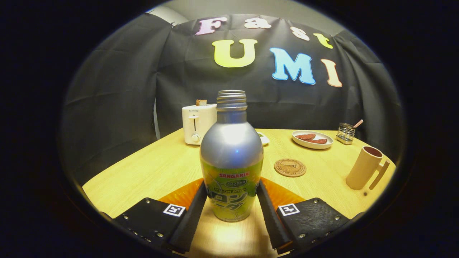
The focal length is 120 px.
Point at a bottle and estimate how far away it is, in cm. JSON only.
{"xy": [231, 146], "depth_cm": 8.9}
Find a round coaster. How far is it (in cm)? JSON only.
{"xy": [289, 167], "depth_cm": 26.6}
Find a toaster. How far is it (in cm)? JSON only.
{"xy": [198, 115], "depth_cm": 36.7}
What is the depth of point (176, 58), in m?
0.612
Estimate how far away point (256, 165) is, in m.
0.098
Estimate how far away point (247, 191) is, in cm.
10.2
